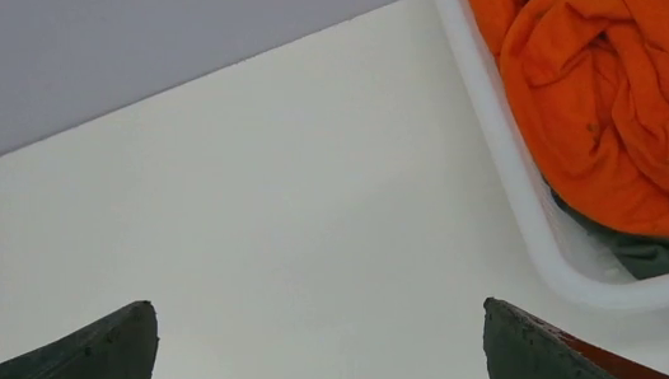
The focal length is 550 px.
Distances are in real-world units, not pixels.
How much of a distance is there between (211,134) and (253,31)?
0.341 feet

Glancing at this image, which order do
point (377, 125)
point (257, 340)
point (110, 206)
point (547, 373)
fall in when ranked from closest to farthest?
point (547, 373), point (257, 340), point (377, 125), point (110, 206)

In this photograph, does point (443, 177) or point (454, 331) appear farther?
point (443, 177)

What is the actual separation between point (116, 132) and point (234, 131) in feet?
0.46

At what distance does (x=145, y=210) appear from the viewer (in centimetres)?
50.2

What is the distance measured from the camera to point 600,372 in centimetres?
9.1

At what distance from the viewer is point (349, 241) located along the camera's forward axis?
0.42 meters

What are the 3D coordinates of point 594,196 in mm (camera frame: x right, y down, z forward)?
(154, 4, 330)

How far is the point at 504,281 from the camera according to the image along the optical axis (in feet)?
1.22

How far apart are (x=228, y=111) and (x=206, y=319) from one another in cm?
20.0

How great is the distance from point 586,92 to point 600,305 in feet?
0.53

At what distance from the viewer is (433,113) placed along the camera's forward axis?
0.45 meters

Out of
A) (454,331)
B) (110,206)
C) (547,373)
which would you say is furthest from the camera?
(110,206)

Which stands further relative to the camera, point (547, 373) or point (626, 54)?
point (626, 54)

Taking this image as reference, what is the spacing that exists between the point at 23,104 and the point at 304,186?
31.8 cm

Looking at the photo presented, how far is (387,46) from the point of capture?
1.634 feet

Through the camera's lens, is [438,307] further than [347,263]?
No

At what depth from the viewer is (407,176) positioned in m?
0.43

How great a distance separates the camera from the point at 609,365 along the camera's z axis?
0.10m

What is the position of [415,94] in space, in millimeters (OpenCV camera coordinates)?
(67, -78, 465)

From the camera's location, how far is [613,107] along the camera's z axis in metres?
0.35

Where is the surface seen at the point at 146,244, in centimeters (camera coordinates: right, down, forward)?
(-16.6, 4.9, 48.4)

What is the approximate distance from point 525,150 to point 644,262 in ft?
0.32
